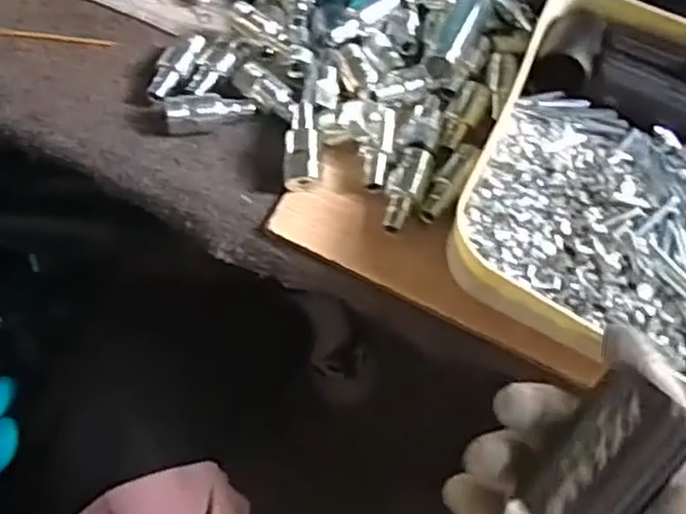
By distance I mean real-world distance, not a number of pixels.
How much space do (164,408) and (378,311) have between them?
13.09 inches

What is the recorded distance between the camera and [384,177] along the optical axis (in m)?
0.409

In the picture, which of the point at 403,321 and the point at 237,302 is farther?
the point at 237,302

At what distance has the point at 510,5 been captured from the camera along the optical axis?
468 mm

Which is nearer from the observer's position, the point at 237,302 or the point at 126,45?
the point at 126,45

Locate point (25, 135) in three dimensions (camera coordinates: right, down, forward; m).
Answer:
(-0.192, -0.074, 0.423)

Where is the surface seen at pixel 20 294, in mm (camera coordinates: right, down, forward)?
(-274, 30, 613)

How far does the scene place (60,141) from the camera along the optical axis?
0.421m

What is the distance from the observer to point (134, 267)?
0.620 m

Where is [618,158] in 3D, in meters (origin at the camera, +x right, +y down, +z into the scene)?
(0.147, -0.055, 0.398)

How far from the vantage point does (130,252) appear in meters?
0.613

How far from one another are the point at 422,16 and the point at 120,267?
1.075ft

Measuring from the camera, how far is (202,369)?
688 millimetres

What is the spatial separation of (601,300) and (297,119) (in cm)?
18.7

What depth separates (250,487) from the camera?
0.740 m

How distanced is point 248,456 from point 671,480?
0.536 m

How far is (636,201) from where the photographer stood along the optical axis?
15.15 inches

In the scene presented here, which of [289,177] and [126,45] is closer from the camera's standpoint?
[289,177]

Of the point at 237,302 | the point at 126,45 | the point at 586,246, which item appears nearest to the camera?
the point at 586,246

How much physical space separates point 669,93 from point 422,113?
135mm

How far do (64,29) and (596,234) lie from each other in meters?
0.355

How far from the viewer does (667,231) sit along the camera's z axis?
0.374 m

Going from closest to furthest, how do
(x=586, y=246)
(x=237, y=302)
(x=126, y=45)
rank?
(x=586, y=246), (x=126, y=45), (x=237, y=302)
